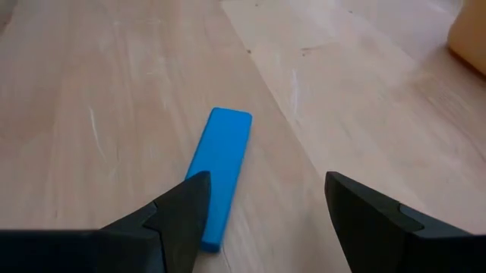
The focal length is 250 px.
Exercise: find the lateral displacement from the fingertips to the blue bar near (221, 174). Give it in cm. Round it. Answer in JSON. Positive means right.
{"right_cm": -2}
Find the distance between the blue bar near (221, 174) and the camera. Give it in cm. Round it. Answer in JSON.
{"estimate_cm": 12}
